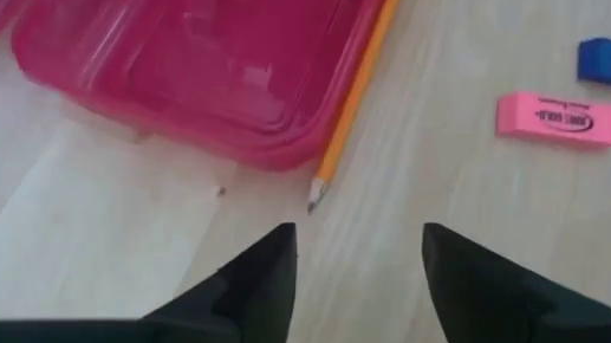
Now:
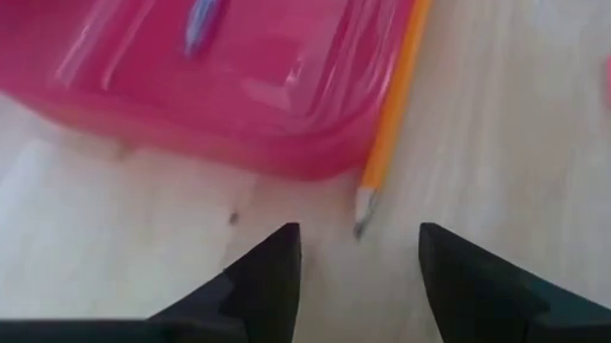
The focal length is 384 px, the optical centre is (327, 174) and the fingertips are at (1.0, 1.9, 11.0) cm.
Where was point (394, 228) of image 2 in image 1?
[337, 208]
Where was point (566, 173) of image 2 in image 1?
[456, 179]
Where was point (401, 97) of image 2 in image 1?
[349, 112]
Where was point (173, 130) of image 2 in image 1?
[178, 125]
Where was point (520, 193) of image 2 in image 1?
[423, 191]
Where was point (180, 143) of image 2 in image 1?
[183, 134]
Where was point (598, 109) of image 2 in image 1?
[486, 134]
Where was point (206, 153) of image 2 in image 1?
[202, 143]
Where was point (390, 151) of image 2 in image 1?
[338, 153]
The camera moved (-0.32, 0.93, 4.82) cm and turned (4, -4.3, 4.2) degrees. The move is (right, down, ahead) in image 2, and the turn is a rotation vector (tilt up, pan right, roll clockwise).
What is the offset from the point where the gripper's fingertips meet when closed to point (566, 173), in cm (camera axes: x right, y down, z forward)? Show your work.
Same point in image 1: (456, 179)
Lens distortion: small
With the camera's turn undone = (456, 179) rotated by (-4, 4.3, -4.2) degrees = (490, 196)
Shift in x = 490 - 566 = -76 px
Pixels from centre = 490 - 327 = 163 px
Depth = (focal length * move right - pixels from centre * move ahead) / shift = (384 * (-0.32) - 163 * 4.82) / (-76) = (-122.88 - 785.66) / (-76) = -908.54 / (-76) = 12.0 cm
Right of the camera = (x - centre x) * depth / focal length = (566 - 327) * 12.0 / 384 = 7.5 cm
Down from the camera = (y - centre y) * depth / focal length = (173 - 174) * 12.0 / 384 = 0.0 cm
Offset = (right, down, depth) - fingertips = (7.5, 0.0, 12.0) - (1.0, 1.9, 11.0) = (6.5, -1.9, 1.0) cm
Would closing now pinch that exact spot? no
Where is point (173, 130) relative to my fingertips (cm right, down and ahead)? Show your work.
Same point in image 1: (178, 125)
Lens distortion: small
With the camera's turn undone = (178, 125) rotated by (-4, 4.3, -4.2) degrees = (209, 163)
Shift in x = 209 - 173 = 36 px
Pixels from centre = 209 - 327 = -118 px
Depth = (focal length * move right - pixels from centre * move ahead) / shift = (384 * (-0.32) - (-118) * 4.82) / 36 = (-122.88 - (-568.76)) / 36 = 445.88 / 36 = 12.4 cm
Right of the camera = (x - centre x) * depth / focal length = (173 - 327) * 12.4 / 384 = -5.0 cm
Down from the camera = (y - centre y) * depth / focal length = (130 - 174) * 12.4 / 384 = -1.4 cm
Offset = (right, down, depth) - fingertips = (-5.0, -1.4, 12.4) - (1.0, 1.9, 11.0) = (-6.0, -3.3, 1.4) cm
Would closing now pinch that exact spot? no
